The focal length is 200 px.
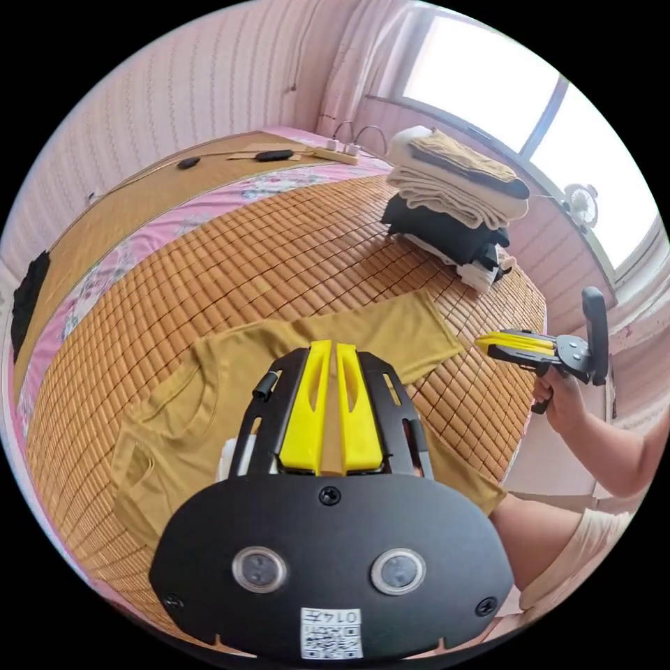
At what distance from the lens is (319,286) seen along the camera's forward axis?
367 mm

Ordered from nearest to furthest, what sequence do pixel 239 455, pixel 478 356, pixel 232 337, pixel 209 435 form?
pixel 239 455 < pixel 209 435 < pixel 232 337 < pixel 478 356

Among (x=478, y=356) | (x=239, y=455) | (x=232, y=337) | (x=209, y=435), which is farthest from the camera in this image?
(x=478, y=356)

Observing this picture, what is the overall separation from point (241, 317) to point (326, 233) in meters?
0.287

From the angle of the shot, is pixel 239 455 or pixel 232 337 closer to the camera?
pixel 239 455

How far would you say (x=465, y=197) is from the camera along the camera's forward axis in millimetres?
287

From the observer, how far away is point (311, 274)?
0.374 metres

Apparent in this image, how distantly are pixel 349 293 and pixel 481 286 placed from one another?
0.361m

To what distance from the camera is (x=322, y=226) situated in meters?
0.440

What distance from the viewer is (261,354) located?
0.976 ft

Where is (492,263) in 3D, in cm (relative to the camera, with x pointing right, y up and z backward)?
(39.7, 19.9, -38.2)

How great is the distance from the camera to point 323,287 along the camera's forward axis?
14.46 inches

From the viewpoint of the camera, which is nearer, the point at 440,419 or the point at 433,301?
the point at 440,419

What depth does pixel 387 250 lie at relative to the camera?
447 mm

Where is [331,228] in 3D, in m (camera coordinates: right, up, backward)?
(-0.012, 0.282, -0.443)

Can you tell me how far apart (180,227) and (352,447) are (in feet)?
2.048

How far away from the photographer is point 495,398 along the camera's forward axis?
344 millimetres

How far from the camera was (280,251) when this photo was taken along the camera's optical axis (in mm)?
383

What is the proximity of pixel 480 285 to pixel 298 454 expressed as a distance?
560 mm

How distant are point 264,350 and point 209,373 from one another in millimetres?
98

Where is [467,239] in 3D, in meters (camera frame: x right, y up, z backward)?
(0.294, 0.231, -0.349)

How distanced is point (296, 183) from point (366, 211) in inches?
10.06

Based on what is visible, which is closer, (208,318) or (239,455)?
(239,455)
